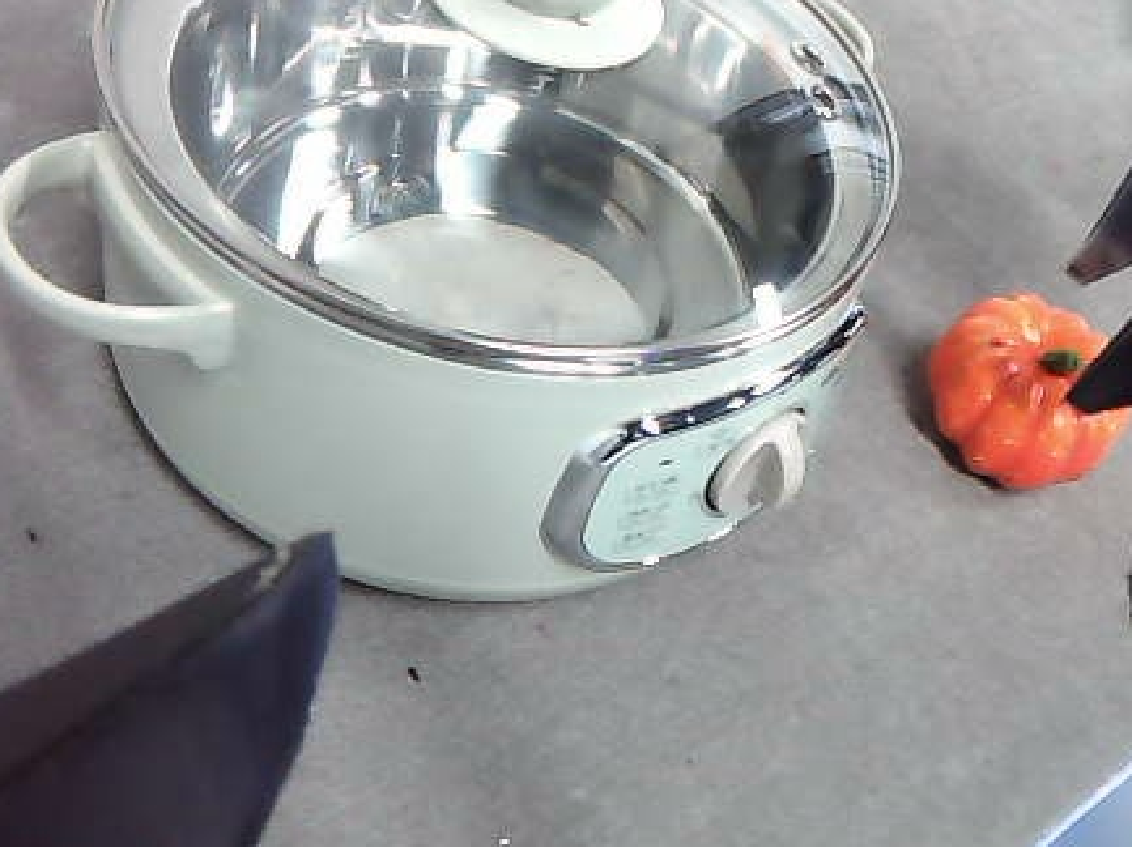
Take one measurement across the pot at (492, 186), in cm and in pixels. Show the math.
True size: about 22.7 cm
Edges: (95, 55), (833, 390)
Size in the image = sqrt((833 - 95)^2 + (390 - 55)^2) = 810 px
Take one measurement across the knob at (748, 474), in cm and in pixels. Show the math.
True size: about 3.3 cm
Edges: (707, 495), (803, 447)
Size in the image = sqrt((803 - 707)^2 + (495 - 447)^2) = 107 px
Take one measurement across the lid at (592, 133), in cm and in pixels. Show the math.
True size: about 23.6 cm
Edges: (98, 10), (889, 208)
Size in the image = sqrt((889 - 98)^2 + (208 - 10)^2) = 815 px
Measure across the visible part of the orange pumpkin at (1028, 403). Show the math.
True size: about 8.0 cm
Edges: (989, 298), (1057, 479)
Size in the image = sqrt((1057 - 989)^2 + (479 - 298)^2) = 193 px
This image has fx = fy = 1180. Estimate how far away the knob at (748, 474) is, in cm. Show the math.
Distance = focal length * true size / size in the image = 1180 * 3.3 / 107 = 36.4 cm
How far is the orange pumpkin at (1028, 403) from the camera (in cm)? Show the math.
Distance = focal length * true size / size in the image = 1180 * 8.0 / 193 = 48.9 cm
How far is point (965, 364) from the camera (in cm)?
48.9
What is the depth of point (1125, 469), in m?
0.532
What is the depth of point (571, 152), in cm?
48.9
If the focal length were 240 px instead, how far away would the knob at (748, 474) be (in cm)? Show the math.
Distance = focal length * true size / size in the image = 240 * 3.3 / 107 = 7.4 cm
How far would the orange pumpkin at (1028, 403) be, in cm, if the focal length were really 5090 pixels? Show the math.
Distance = focal length * true size / size in the image = 5090 * 8.0 / 193 = 211.0 cm
